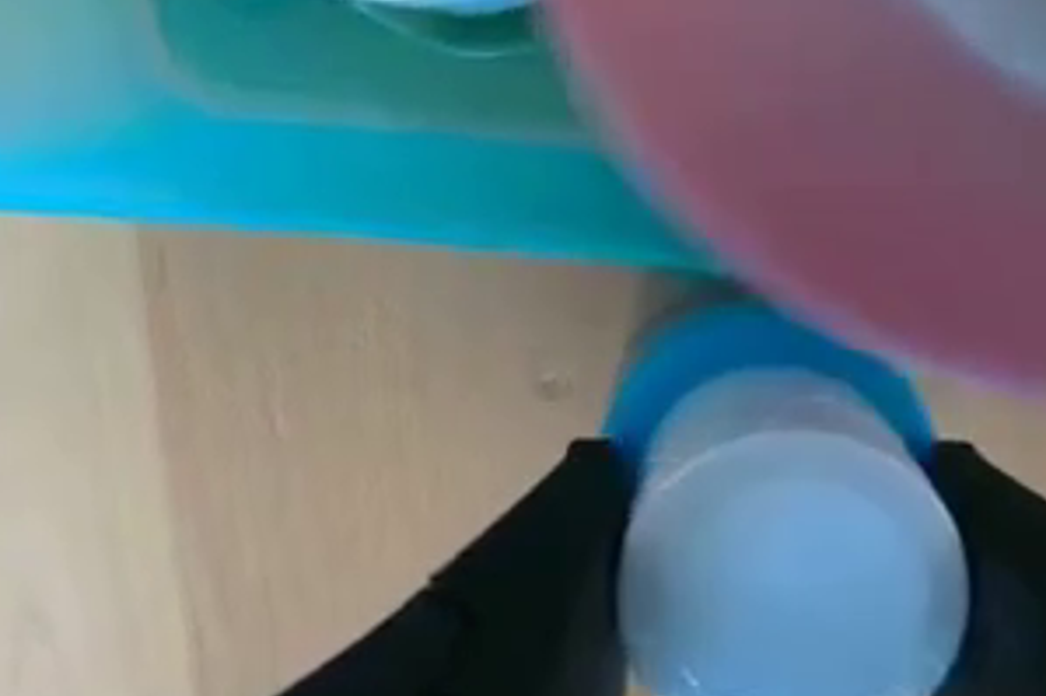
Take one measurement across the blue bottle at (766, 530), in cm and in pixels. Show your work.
Real span ≈ 2.5 cm
Endpoints: (628, 540), (953, 517)
Span in pixels = √((953 − 628)² + (540 − 517)²) = 326 px
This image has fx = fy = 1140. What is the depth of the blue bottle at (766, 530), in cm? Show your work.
Depth = focal length × real span / span in pixels = 1140 × 2.5 / 326 = 8.7 cm
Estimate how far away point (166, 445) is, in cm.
19.6
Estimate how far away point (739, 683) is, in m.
0.09
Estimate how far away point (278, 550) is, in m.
0.20
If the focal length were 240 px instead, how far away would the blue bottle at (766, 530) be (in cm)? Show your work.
Depth = focal length × real span / span in pixels = 240 × 2.5 / 326 = 1.8 cm
